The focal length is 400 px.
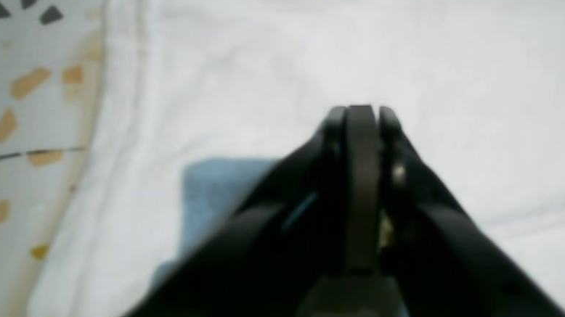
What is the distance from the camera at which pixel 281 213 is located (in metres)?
0.080

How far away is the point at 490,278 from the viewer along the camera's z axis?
0.059m

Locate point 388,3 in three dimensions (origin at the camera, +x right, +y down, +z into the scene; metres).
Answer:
(0.043, -0.063, 0.155)

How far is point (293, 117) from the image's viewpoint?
6.06 inches

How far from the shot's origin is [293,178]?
0.089 meters

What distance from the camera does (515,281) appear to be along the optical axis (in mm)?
58

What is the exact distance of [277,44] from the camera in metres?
0.161

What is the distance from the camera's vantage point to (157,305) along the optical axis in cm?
6.3

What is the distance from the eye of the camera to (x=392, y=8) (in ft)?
0.508

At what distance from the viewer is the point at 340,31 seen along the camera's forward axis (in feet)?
0.515
